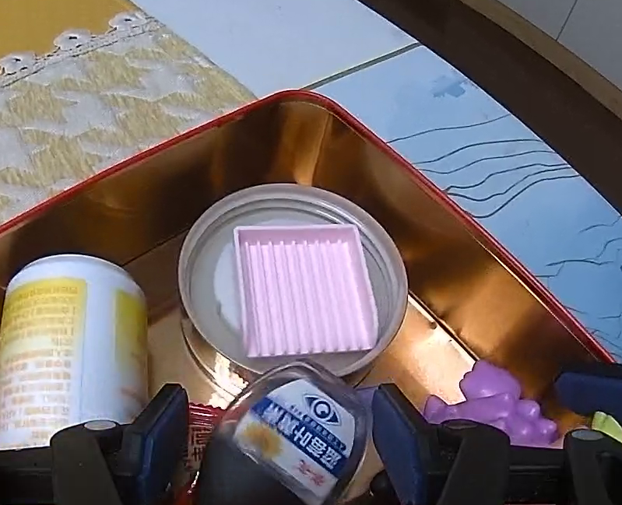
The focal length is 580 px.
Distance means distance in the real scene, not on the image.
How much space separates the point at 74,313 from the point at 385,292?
9.8 cm

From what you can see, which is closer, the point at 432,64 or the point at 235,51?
the point at 235,51

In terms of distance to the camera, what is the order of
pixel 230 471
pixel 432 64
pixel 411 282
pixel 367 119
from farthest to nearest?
pixel 432 64, pixel 367 119, pixel 411 282, pixel 230 471

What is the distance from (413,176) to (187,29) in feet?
0.64

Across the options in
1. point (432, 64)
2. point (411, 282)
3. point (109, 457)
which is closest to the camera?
point (109, 457)

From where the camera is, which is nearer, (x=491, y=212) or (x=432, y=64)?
(x=491, y=212)

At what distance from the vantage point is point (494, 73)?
1653mm

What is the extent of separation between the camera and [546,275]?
0.840 ft

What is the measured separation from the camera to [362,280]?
0.613 ft

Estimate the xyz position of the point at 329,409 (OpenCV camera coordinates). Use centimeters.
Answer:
(0.5, 3.9, 14.2)

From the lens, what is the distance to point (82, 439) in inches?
3.68

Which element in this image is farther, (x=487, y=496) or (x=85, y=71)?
(x=85, y=71)

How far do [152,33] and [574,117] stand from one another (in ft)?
5.22

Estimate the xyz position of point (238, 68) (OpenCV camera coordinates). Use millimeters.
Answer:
(-38, -99, 299)

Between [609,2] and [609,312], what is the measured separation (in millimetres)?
1641

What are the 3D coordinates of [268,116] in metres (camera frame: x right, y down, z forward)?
(-0.014, -0.047, 0.197)

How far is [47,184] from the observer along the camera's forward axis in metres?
0.23

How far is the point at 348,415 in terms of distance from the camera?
14.3 cm

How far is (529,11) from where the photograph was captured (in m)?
1.70

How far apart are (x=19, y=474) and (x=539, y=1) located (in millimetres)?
1951

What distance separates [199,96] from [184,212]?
101mm

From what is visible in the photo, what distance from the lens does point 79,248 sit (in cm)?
17.5

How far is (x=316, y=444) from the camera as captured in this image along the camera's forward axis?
0.14 metres
